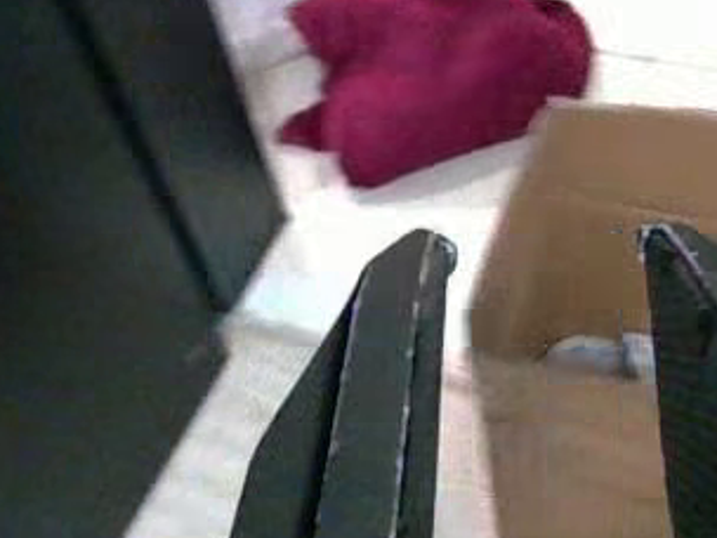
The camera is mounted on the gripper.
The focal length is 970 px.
Q1. Estimate the camera's range to the surface at (248, 258).
a) 6.9 inches b) 12.5 inches c) 40.7 inches d) 22.5 inches
A1. c

Q2. farther from camera: the surface at (354, 312) or the surface at (345, 246)?
a) the surface at (345, 246) b) the surface at (354, 312)
A2. a

Q3. The surface at (635, 38) is how far from the camera?
a) 137.2 inches b) 80.9 inches c) 47.7 inches
A3. c

